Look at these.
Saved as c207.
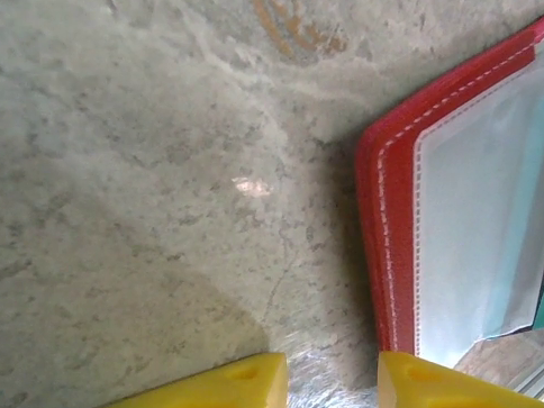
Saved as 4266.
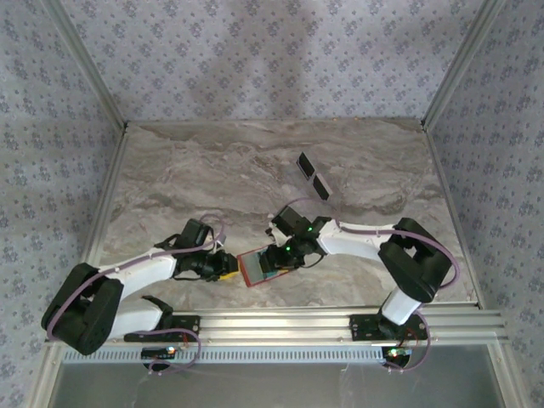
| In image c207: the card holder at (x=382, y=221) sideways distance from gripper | Right: 1 centimeter. |
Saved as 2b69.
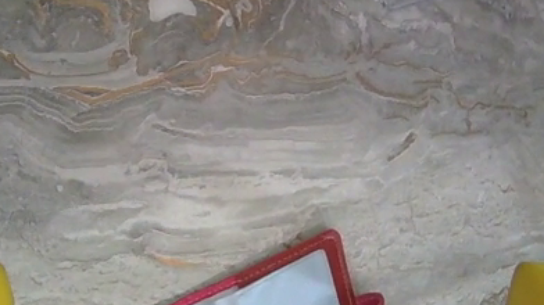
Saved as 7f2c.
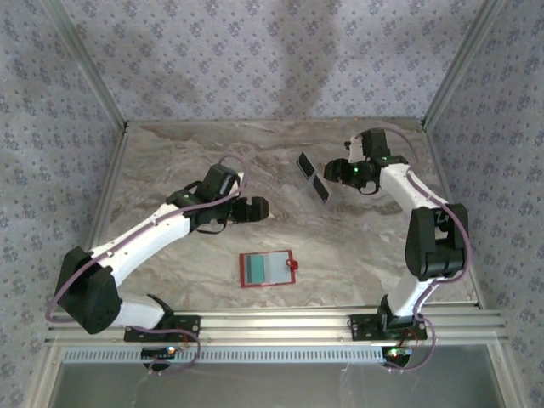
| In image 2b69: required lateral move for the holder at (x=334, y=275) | Right. |
